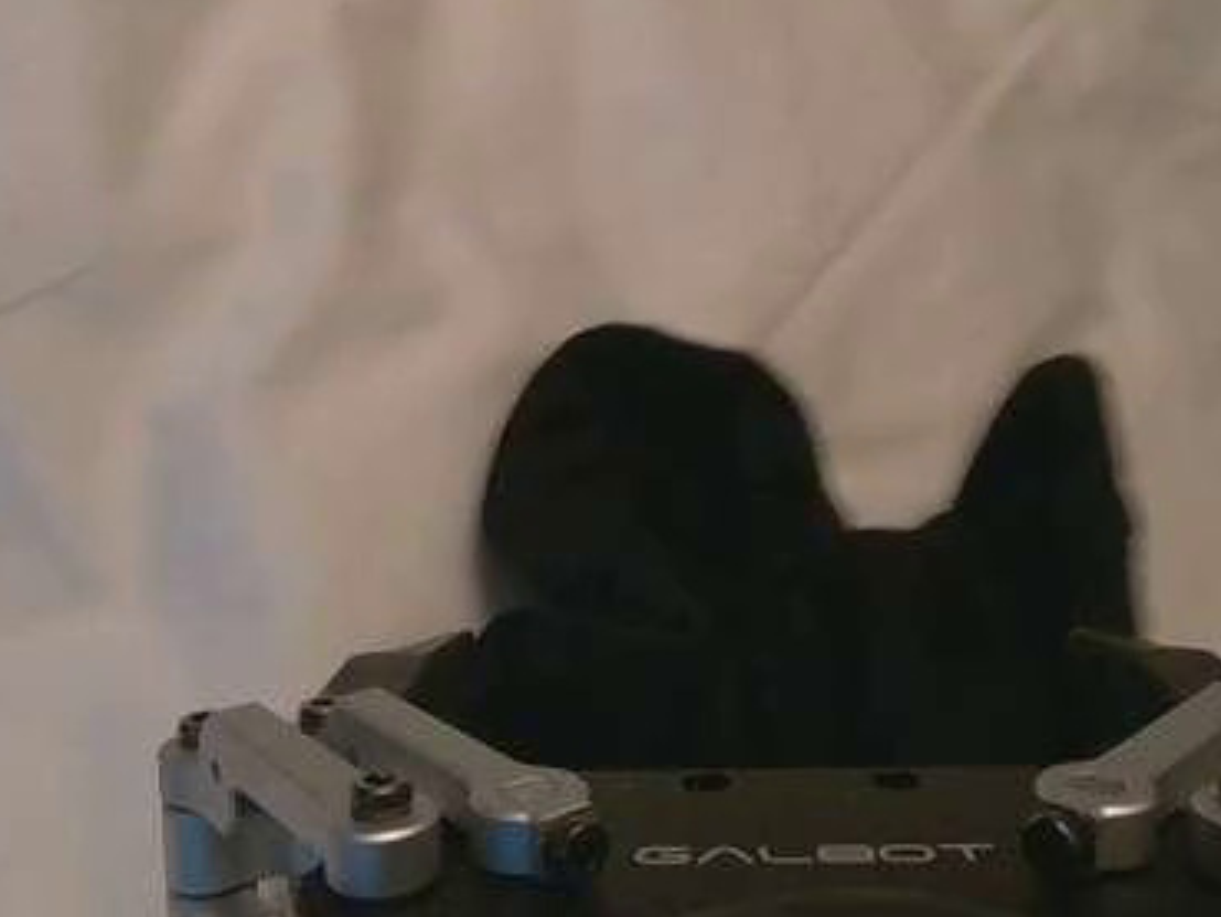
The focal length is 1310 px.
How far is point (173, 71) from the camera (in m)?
0.34
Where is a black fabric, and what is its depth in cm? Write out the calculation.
Location: (693, 614)
Opposite edges: (486, 538), (1129, 584)
Span in the image = sqrt((1129 - 486)^2 + (584 - 538)^2) = 645 px
Physical span: about 15.2 cm
Distance = focal length * physical span / span in the image = 1310 * 15.2 / 645 = 30.9 cm
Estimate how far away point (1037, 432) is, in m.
0.33
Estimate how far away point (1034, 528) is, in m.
0.31
